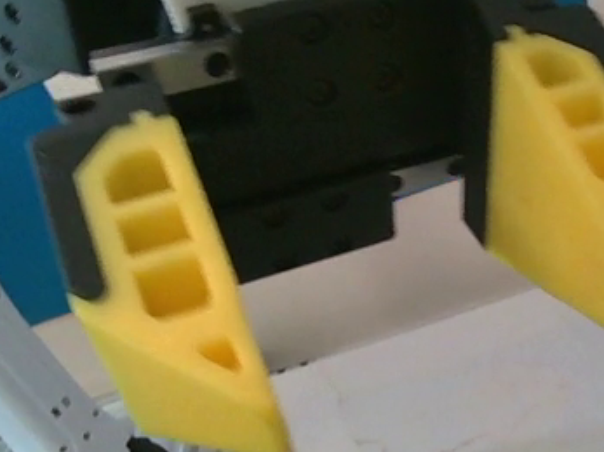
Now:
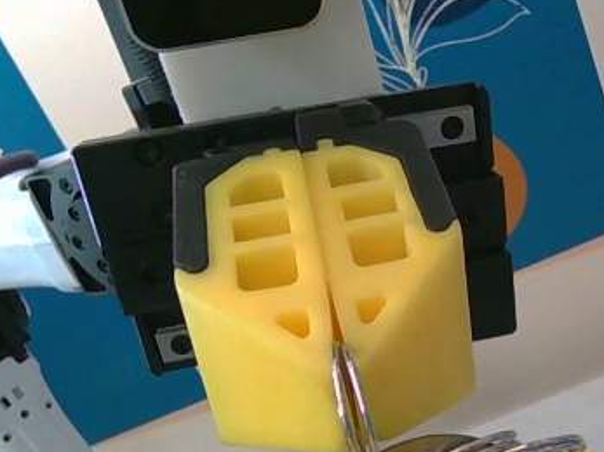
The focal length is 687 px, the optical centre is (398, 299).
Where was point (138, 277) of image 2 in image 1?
moved
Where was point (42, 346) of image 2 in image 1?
out of view
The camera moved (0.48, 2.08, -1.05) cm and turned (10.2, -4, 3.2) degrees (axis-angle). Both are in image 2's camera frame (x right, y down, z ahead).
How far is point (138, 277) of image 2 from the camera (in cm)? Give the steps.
In image 1: it moved, so can't triangulate
Depth ≈ 16.6 cm
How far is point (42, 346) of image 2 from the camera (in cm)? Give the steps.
In image 1: out of view, so can't triangulate
Depth ≈ 76.5 cm
